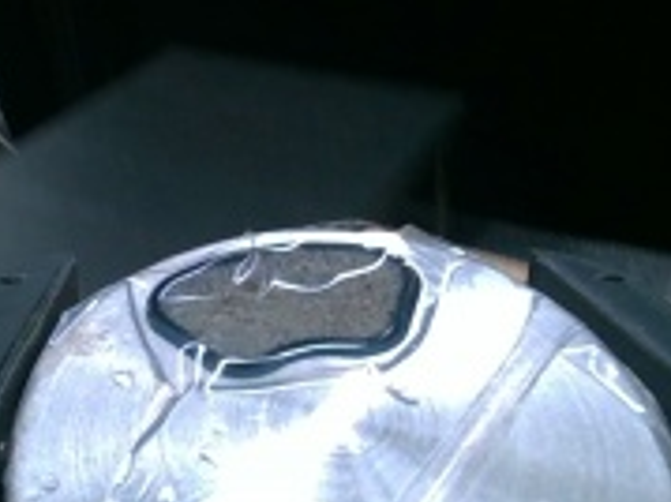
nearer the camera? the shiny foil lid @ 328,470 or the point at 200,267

the shiny foil lid @ 328,470

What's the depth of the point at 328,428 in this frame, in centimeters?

7.6 centimeters

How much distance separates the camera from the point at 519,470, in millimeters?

76 millimeters

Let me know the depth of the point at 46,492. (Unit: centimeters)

6.9 centimeters

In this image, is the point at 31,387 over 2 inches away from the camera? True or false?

true

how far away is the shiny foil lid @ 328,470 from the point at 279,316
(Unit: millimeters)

20 millimeters

